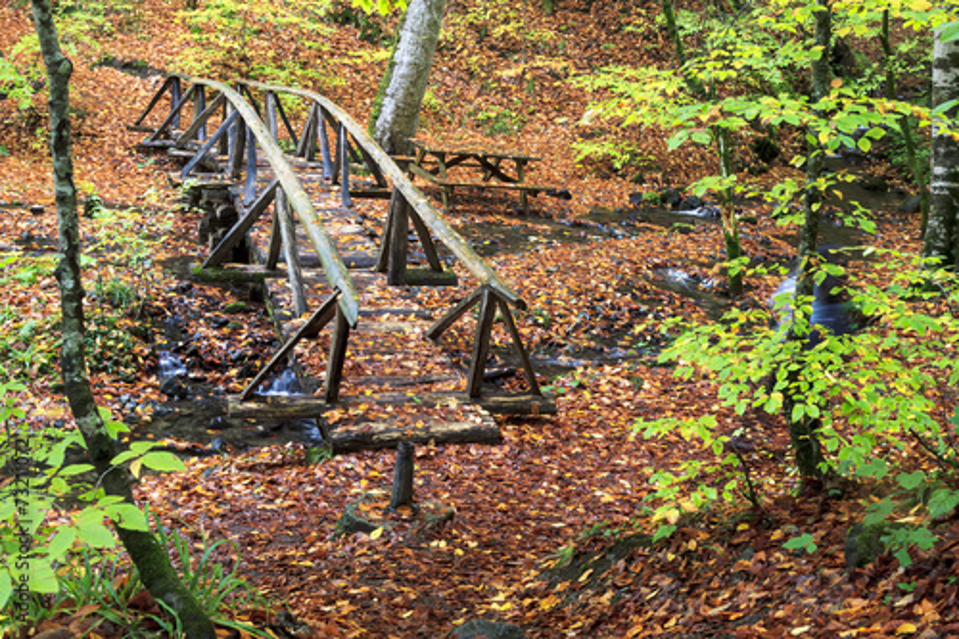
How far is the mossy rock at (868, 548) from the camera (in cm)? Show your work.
Edges: (860, 522), (860, 566)
True size ~ 17.6 cm
Apparent size = 566 - 522 = 44 px
Focal length ~ 700 px
Depth = focal length * true size / apparent size = 700 * 17.6 / 44 = 280.0 cm
